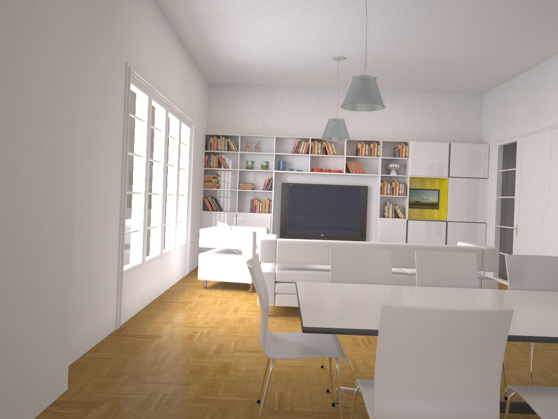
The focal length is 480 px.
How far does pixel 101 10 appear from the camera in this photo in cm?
392

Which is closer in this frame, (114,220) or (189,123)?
(114,220)

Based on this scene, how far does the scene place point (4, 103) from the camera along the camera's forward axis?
7.61ft

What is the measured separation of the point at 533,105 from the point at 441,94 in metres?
2.18

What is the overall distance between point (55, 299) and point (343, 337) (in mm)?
2677

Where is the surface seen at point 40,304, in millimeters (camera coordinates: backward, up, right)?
(-2749, -599, -1356)

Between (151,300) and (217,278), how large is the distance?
1.10 meters

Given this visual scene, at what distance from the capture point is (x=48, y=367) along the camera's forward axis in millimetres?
2869

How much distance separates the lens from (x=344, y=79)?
8720mm

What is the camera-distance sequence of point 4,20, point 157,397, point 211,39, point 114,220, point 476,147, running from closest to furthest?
point 4,20, point 157,397, point 114,220, point 211,39, point 476,147

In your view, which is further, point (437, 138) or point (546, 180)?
point (437, 138)

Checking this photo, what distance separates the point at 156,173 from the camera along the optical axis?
5.98 meters

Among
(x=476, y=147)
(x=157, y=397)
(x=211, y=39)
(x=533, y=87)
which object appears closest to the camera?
(x=157, y=397)

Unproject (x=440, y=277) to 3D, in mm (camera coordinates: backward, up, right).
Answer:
(-3732, -606, 1244)

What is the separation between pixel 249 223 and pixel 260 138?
167cm

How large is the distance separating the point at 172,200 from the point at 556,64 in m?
5.83

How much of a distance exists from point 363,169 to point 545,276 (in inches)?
218

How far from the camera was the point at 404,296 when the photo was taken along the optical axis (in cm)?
296

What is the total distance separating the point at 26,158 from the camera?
2544 mm

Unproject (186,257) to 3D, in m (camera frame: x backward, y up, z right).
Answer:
(-7.84, -0.94, -1.50)

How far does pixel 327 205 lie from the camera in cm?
930

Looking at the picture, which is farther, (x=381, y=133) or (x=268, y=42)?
(x=381, y=133)

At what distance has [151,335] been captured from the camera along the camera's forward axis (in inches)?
174
